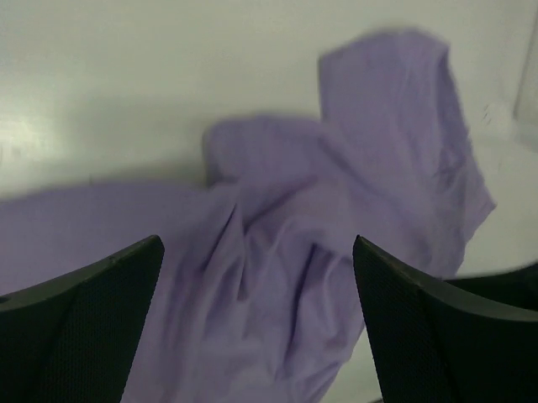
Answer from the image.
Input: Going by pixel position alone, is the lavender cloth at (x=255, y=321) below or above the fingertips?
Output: below
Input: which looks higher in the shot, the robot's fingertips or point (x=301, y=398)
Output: the robot's fingertips
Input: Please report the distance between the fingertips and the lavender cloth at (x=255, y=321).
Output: 204 millimeters
